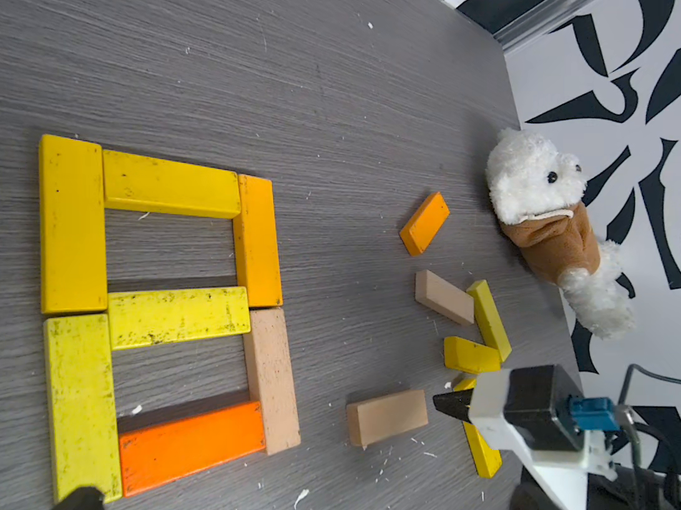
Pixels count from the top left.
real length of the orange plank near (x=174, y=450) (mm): 87
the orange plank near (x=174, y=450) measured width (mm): 29
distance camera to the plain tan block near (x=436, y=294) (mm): 436
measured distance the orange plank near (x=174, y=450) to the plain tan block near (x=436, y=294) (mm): 304
